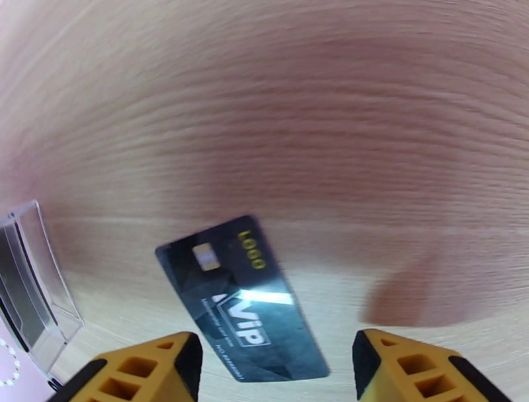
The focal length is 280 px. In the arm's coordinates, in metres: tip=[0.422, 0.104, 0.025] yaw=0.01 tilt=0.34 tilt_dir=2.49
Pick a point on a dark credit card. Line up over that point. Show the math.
Dark credit card: pixel (241, 297)
Spot straight below the gripper: (291, 319)
Offset right in the picture ≈ -0.021 m
Offset up in the picture ≈ 0.008 m
Picture right, in the arm's axes = (cos(yaw), sin(yaw)) = (cos(0.01), sin(0.01)) = (1.000, 0.010)
Picture up, in the arm's axes = (-sin(yaw), cos(yaw)) = (-0.010, 1.000)
Move = offset right × picture right + offset up × picture up = -0.021 × (1.000, 0.010) + 0.008 × (-0.010, 1.000) = (-0.021, 0.008) m
Target = tip + move = (0.422, 0.104) + (-0.021, 0.008) = (0.401, 0.112) m
Distance to move = √((-0.021)² + 0.008²) = 0.022 m
Lined up already (within 0.02 m)? 0.022 ≥ 0.02, so no
